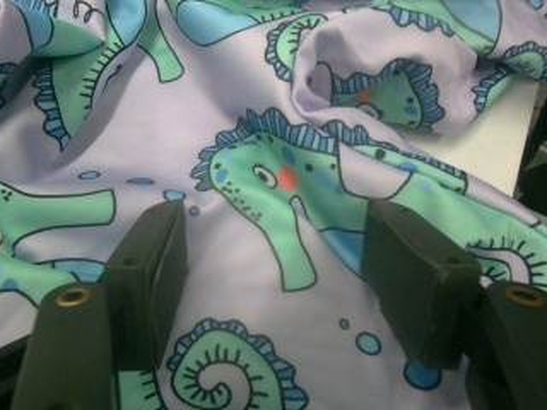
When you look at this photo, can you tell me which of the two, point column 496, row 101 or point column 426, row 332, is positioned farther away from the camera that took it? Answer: point column 496, row 101
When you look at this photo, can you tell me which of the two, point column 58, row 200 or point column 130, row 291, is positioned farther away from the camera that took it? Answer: point column 58, row 200
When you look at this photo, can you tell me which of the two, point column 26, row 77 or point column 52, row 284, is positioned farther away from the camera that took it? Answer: point column 26, row 77
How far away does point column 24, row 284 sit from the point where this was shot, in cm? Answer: 7.6cm
